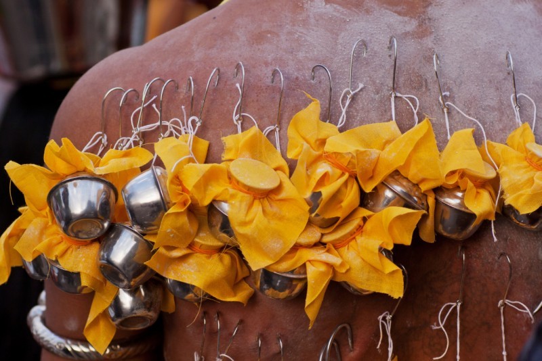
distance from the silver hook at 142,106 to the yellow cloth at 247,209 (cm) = 11.6
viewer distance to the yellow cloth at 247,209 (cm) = 57.8
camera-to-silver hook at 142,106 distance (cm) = 63.4
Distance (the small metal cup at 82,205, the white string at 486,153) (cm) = 26.3
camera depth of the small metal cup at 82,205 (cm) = 59.3
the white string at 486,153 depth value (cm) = 59.4
